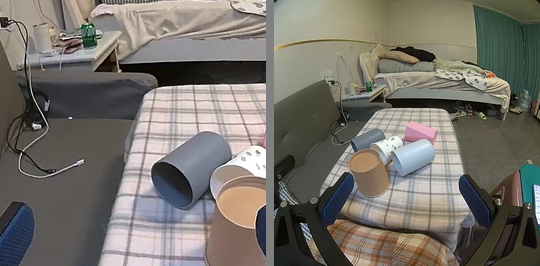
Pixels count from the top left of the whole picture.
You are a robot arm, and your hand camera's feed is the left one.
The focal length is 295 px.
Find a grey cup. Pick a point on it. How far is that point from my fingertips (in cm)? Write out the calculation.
Where the fingertips would meet: at (143, 200), depth ≈ 13.1 cm
Grey cup: at (188, 168), depth ≈ 35.3 cm
Forward = object depth - fingertip depth = 35.3 - 13.1 = 22.2 cm
Right of the fingertips ≈ 5.5 cm
Down from the fingertips ≈ 2.0 cm
Distance = √(forward² + right² + down²) = √(22.2² + 5.5² + 2.0²) = 23.0 cm
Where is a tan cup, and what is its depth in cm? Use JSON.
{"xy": [238, 242], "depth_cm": 24.2}
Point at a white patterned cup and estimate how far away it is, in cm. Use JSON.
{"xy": [243, 166], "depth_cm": 33.4}
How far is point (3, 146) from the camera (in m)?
0.914
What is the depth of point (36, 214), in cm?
66.2
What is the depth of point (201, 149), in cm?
38.2
